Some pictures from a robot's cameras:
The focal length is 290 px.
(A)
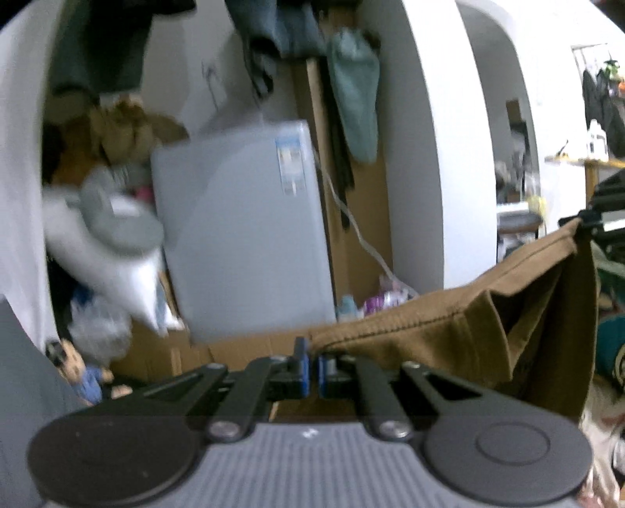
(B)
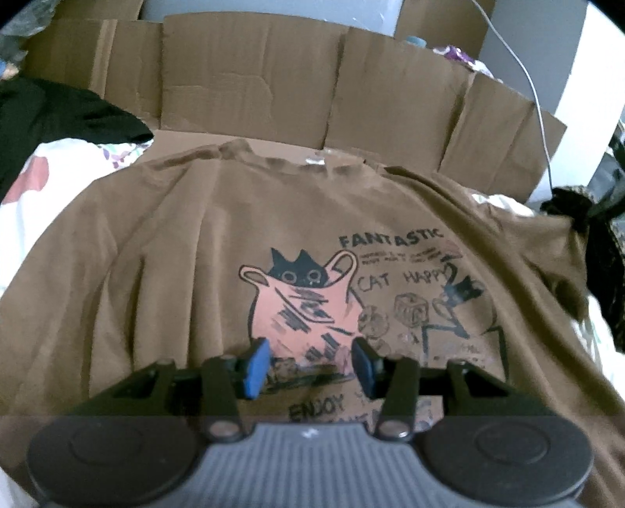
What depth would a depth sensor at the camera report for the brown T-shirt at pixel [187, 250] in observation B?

16.7 centimetres

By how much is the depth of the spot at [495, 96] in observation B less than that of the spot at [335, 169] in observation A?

62.5 centimetres

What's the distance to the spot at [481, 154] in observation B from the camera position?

41.6 centimetres

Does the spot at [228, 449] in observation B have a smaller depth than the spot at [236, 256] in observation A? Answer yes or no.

yes

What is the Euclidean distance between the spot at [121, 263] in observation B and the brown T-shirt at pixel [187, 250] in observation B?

4.7 centimetres

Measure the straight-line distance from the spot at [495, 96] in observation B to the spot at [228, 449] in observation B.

54.3 centimetres

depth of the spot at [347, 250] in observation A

106.3 centimetres

